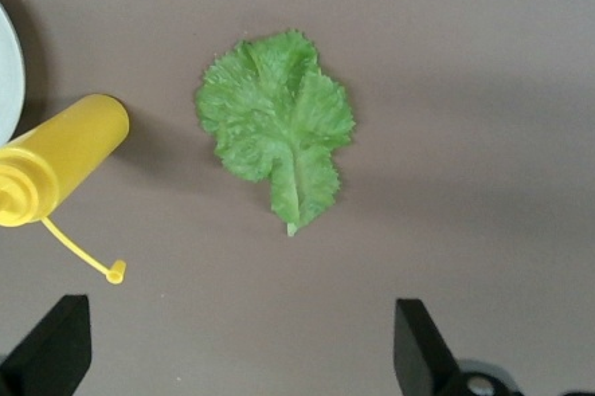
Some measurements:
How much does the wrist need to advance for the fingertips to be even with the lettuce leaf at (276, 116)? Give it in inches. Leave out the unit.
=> 9.7
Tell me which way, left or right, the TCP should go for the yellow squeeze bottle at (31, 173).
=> left
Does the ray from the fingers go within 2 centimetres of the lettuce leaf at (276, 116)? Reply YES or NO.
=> NO
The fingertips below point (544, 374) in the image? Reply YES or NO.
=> NO
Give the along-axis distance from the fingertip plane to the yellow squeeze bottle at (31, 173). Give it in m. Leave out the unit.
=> 0.127
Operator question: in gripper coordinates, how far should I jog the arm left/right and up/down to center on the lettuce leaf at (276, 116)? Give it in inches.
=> right 0.4; up 1.4
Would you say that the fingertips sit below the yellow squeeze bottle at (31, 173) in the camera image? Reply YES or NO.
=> YES
